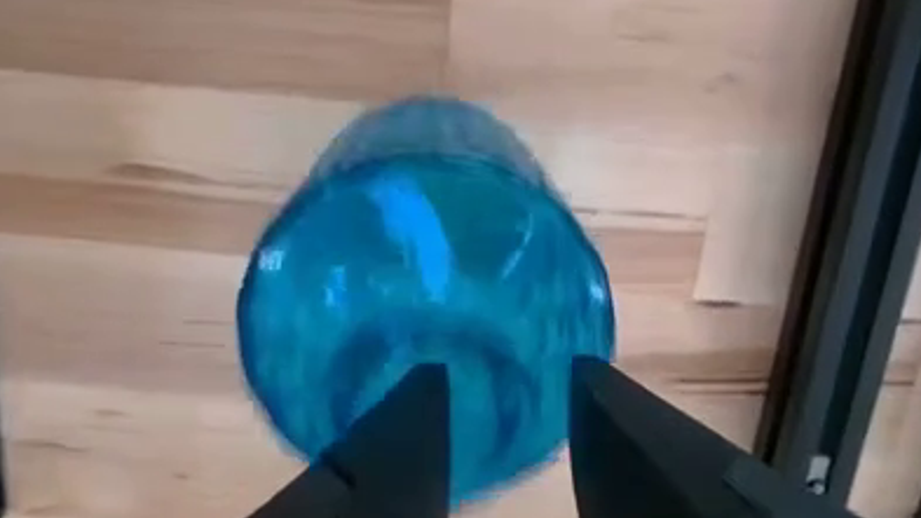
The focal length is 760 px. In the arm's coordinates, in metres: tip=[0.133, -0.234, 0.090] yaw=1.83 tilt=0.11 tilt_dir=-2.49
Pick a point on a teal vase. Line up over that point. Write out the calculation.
Teal vase: at (423, 296)
Where the gripper would land: (511, 391)
Error right in the image ≈ -0.013 m
Error up in the image ≈ 0.014 m
Image right, in the arm's axes = (cos(yaw), sin(yaw)) = (cos(1.83), sin(1.83)) = (-0.256, 0.967)
Image up, in the arm's axes = (-sin(yaw), cos(yaw)) = (-0.967, -0.256)
Move = error right × image right + error up × image up = -0.013 × (-0.256, 0.967) + 0.014 × (-0.967, -0.256) = (-0.010, -0.016) m
New position = tip + move = (0.133, -0.234) + (-0.010, -0.016) = (0.123, -0.250) m
Distance to move = √((-0.010)² + (-0.016)²) = 0.019 m
Lined up to begin with (within 0.02 m)? 0.019 < 0.02, so yes
